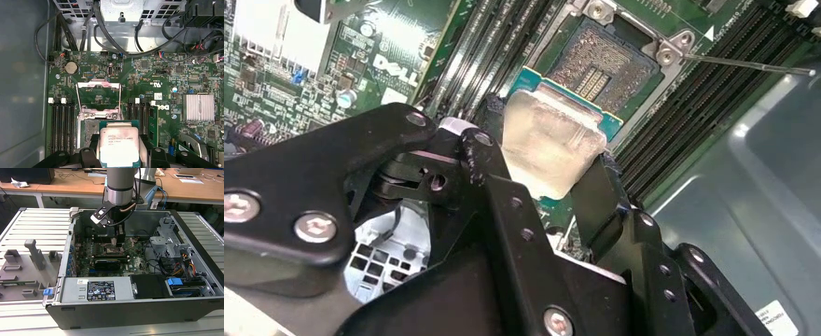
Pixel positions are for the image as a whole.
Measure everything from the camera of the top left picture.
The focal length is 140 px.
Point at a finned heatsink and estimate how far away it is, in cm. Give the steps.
Pixel: (198, 106)
Endpoints: (183, 107), (214, 107)
Span in pixels = 214 - 183 = 31 px
Real span ≈ 4.7 cm
Distance = focal length × real span / span in pixels = 140 × 4.7 / 31 = 21.2 cm
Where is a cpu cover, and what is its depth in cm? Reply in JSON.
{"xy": [91, 84], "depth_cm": 23.1}
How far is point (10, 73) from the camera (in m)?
0.149
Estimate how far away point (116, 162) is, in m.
0.150
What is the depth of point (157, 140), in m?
0.193
